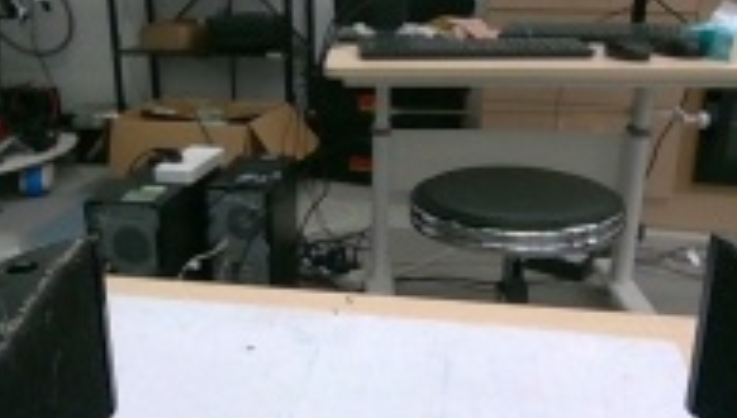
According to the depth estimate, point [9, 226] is 2.6 metres from the camera.
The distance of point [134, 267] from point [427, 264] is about 0.8 metres.
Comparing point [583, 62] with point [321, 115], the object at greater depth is point [321, 115].
